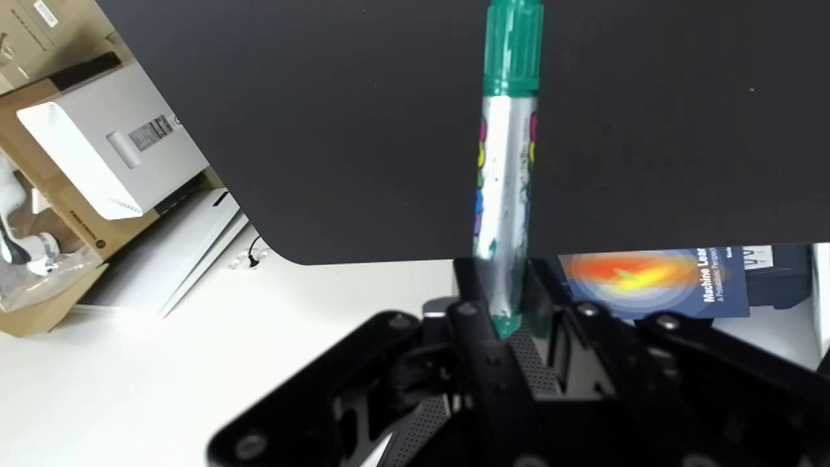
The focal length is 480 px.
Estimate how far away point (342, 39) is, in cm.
40.1
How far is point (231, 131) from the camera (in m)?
0.533
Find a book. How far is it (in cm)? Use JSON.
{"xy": [655, 282], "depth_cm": 70.4}
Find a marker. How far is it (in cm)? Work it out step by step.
Pixel: (509, 148)
Edges: (478, 165), (531, 168)
Size in the image = √((531 - 478)² + (168 - 165)²) = 53 px
Physical size ≈ 1.8 cm
Distance = focal length × physical size / size in the image = 480 × 1.8 / 53 = 16.3 cm
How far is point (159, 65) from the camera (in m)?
0.514
